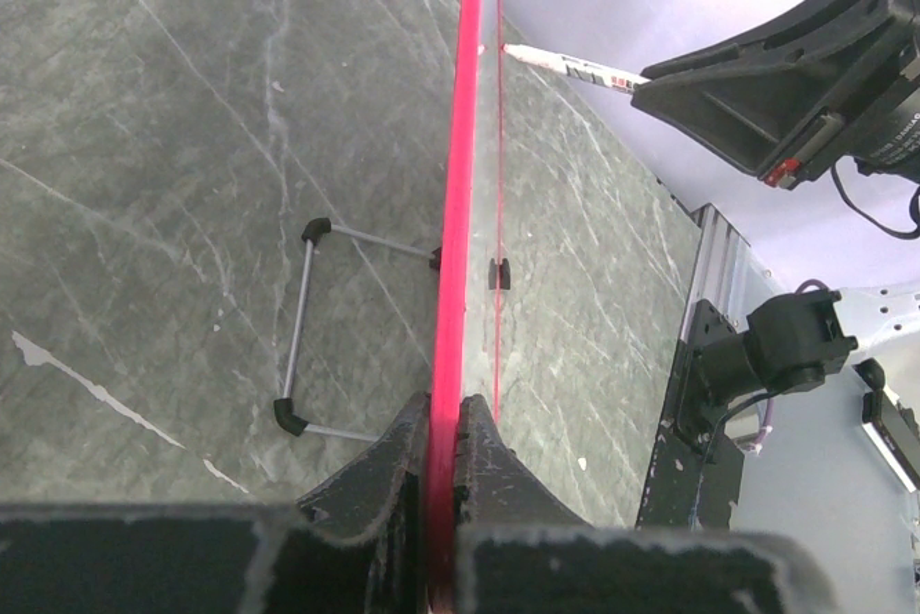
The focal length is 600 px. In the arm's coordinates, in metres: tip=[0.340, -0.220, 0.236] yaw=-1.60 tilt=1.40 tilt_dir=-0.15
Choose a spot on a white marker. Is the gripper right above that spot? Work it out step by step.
White marker: pixel (607, 76)
Spot straight below the gripper: (216, 524)
Gap right in the picture: about 0.111 m
Gap up in the picture: about 0.224 m
Picture right, in the arm's axes = (cos(yaw), sin(yaw)) = (cos(-1.60), sin(-1.60)) = (-0.029, -1.000)
Picture up, in the arm's axes = (-sin(yaw), cos(yaw)) = (1.000, -0.029)
Move = gap right * picture right + gap up * picture up = 0.111 * (-0.029, -1.000) + 0.224 * (1.000, -0.029) = (0.221, -0.117) m
New position = tip + move = (0.340, -0.220) + (0.221, -0.117) = (0.561, -0.337) m
Distance to move = sqrt(0.221^2 + (-0.117)^2) = 0.250 m
Lined up (within 0.02 m)? 0.250 >= 0.02, so no
